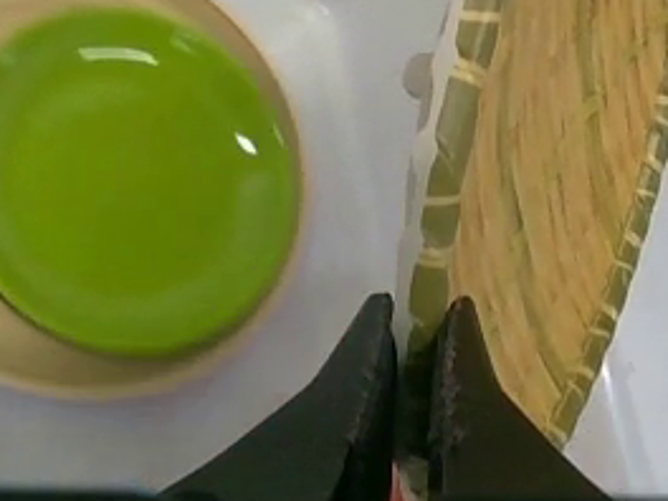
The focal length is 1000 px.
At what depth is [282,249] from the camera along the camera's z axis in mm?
470

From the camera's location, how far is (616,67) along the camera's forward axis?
22.7cm

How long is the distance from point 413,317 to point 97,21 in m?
0.347

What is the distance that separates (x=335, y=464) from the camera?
87 millimetres

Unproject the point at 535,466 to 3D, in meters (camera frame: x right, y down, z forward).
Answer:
(0.017, 0.019, 0.085)

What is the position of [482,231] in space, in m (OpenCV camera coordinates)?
(0.026, -0.003, 0.172)

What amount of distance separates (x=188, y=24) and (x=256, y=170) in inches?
2.91

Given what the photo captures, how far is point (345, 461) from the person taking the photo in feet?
0.288

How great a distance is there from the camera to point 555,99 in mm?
200

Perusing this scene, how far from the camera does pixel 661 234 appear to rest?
0.637 meters

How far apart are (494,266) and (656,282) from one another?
1.555 feet

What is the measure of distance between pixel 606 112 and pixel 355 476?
0.538 feet

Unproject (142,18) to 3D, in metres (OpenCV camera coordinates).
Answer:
(-0.084, -0.103, 0.451)

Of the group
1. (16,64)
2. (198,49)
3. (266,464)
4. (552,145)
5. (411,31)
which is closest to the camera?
(266,464)

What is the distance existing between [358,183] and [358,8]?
0.307 ft

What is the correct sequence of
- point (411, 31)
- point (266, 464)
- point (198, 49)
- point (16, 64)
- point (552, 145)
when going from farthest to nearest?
point (411, 31) → point (198, 49) → point (16, 64) → point (552, 145) → point (266, 464)

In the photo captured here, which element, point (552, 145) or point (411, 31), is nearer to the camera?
point (552, 145)

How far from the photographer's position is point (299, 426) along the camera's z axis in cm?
9.7

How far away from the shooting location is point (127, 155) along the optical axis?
0.445 metres

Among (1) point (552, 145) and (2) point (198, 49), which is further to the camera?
(2) point (198, 49)

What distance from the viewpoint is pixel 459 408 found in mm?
99

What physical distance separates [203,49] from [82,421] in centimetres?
17.3
